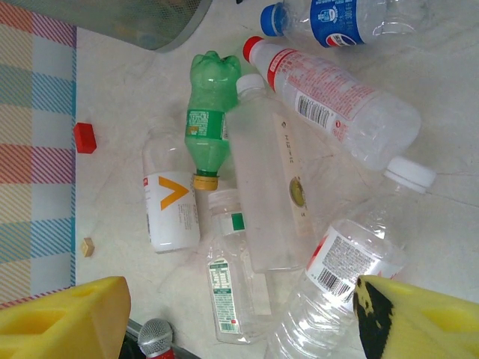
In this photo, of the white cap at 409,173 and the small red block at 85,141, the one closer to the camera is the white cap.
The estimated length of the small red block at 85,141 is 6.5cm.
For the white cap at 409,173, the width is 1.8cm.
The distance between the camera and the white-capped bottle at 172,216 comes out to 36.7cm.
